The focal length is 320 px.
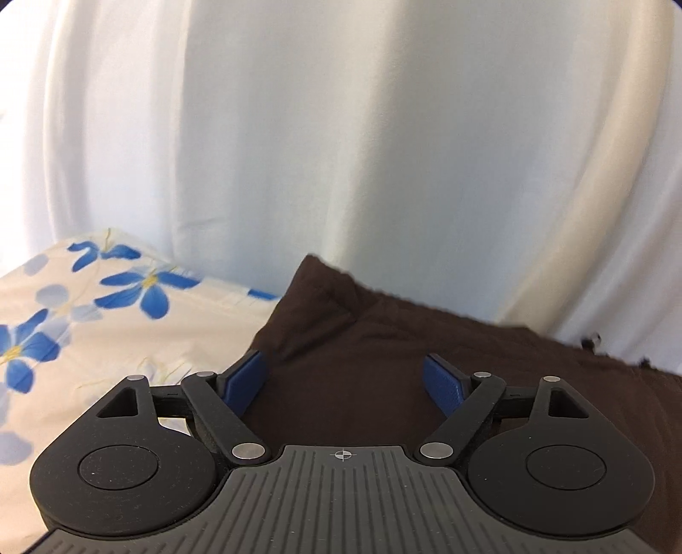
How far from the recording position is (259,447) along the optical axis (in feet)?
0.202

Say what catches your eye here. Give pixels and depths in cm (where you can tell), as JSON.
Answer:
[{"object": "floral bedsheet", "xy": [106, 323], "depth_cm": 20.2}, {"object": "brown garment", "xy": [383, 349]}]

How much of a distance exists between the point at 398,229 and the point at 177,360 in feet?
0.751

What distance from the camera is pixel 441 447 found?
60 millimetres

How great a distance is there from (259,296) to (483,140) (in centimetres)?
25.2

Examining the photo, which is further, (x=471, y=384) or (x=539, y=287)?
(x=539, y=287)

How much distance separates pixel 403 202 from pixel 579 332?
277mm

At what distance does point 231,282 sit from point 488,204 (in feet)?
0.989

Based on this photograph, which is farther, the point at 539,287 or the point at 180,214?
the point at 180,214

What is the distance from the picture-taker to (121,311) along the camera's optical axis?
0.217 meters

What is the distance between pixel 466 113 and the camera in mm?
239

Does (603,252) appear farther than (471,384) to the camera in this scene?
Yes

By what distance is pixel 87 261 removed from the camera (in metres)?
0.263

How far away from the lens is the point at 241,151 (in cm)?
28.6

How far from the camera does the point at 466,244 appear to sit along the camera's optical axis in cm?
31.0

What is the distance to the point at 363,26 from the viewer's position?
200mm

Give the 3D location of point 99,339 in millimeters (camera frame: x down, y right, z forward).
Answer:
(45, -183, 186)

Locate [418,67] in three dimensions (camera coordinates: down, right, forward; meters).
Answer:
(-0.179, 0.064, 0.217)
